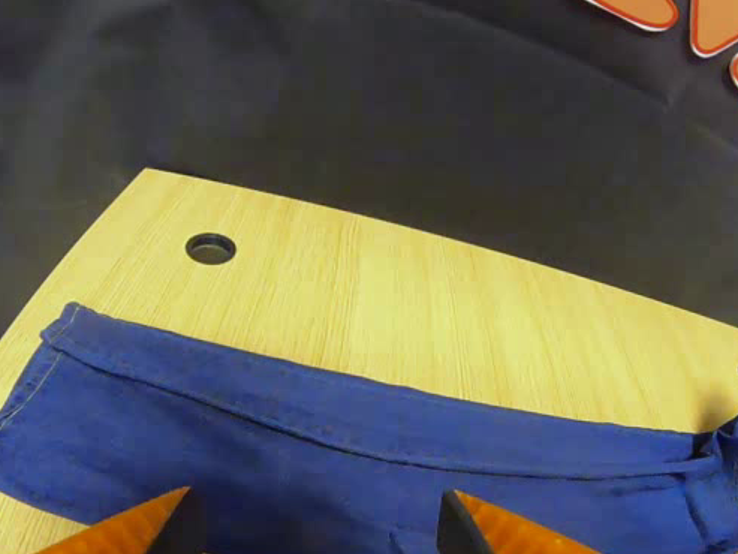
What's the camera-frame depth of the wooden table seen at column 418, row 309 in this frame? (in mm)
536mm
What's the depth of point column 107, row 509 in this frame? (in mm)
248mm
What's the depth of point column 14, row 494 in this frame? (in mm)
227mm
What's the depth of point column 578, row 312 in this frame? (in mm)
620mm
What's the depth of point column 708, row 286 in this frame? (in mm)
657mm
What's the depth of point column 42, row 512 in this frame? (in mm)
229mm
